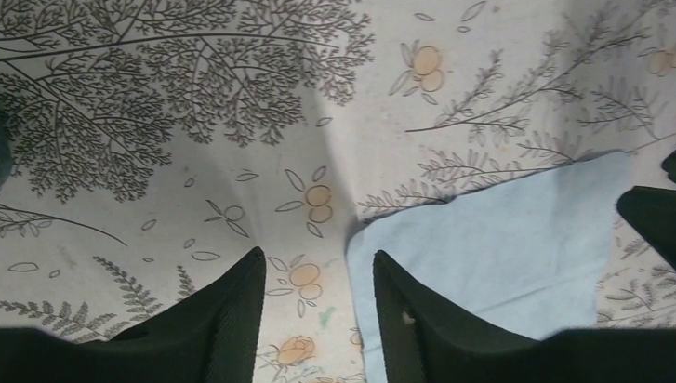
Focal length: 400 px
Is the camera closer to the spot at pixel (424,270) than to the spot at pixel (326,57)? Answer: No.
As seen in the photo, which lies farther from the camera: the spot at pixel (30,207) or the spot at pixel (489,188)? Answer: The spot at pixel (489,188).
Need depth of the spot at pixel (594,212) from the camera. Answer: 19.9 cm.
